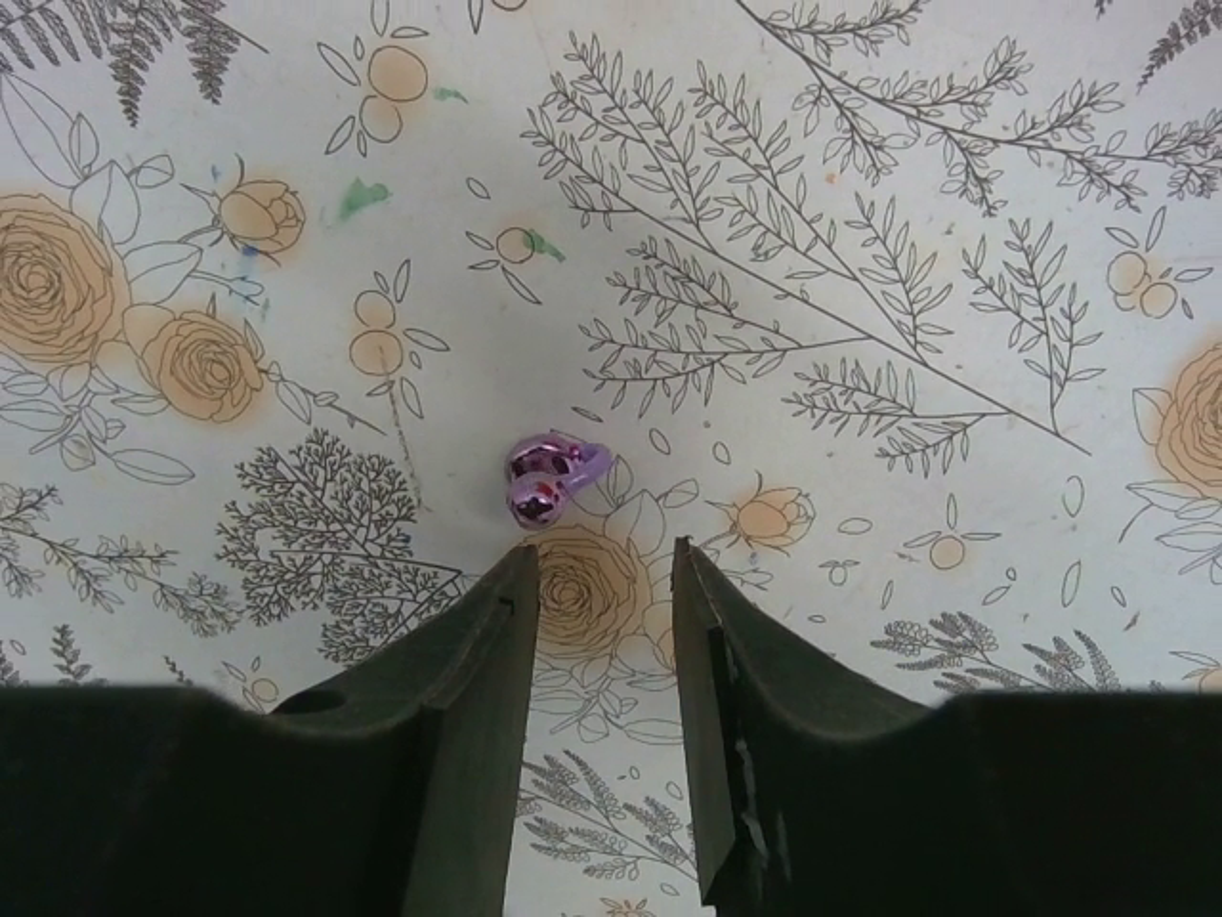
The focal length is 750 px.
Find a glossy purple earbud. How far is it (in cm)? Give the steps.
Pixel: (548, 467)
Endpoints: (519, 442), (571, 494)
Apparent span = √((571 − 519)² + (494 − 442)²) = 74 px
Real span ≈ 1.9 cm
Depth = focal length × real span ÷ apparent span = 750 × 1.9 ÷ 74 = 19.3 cm
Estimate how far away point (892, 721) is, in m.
0.068
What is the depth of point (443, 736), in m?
0.068
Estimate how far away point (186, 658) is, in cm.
20.4
